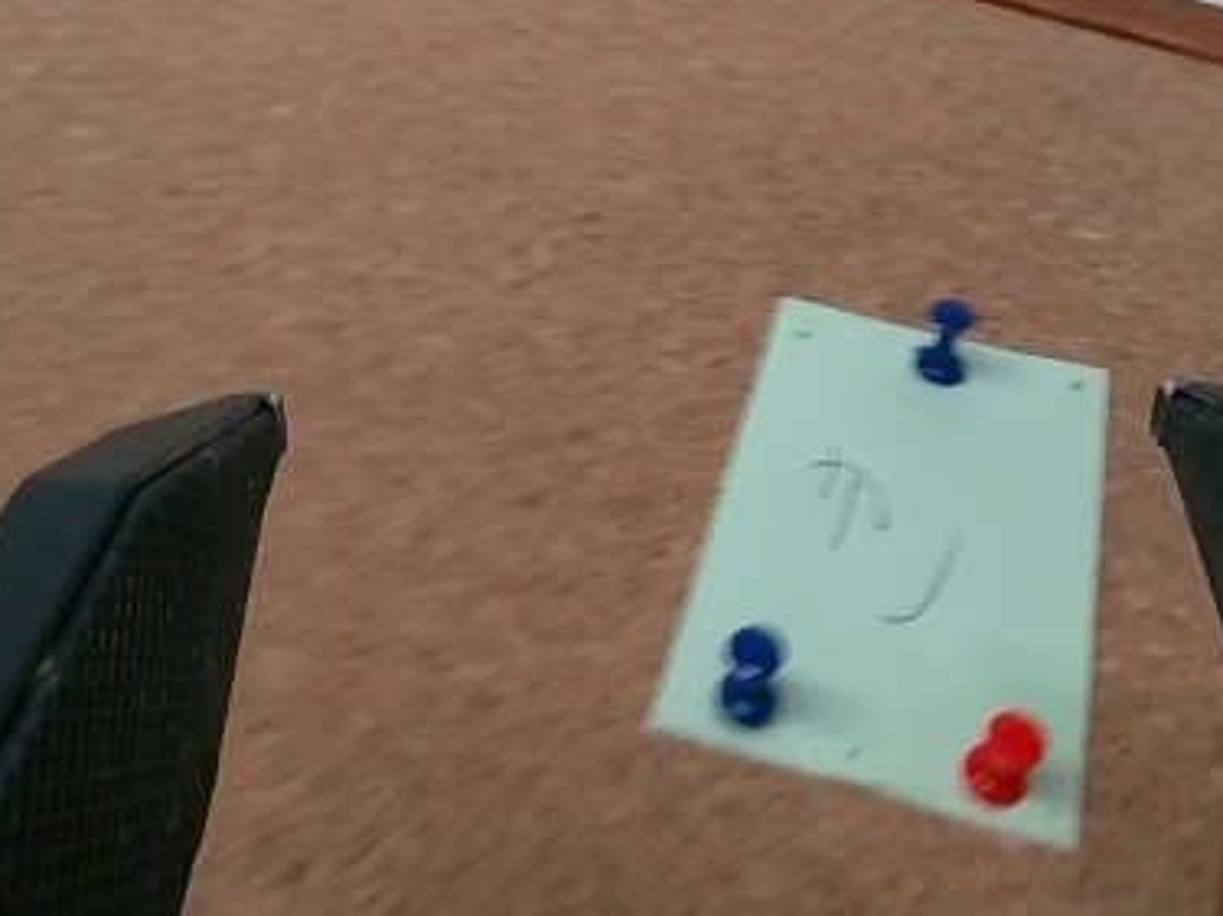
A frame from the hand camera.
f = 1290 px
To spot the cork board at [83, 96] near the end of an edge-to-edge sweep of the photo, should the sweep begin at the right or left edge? right
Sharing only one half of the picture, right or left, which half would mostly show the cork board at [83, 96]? left
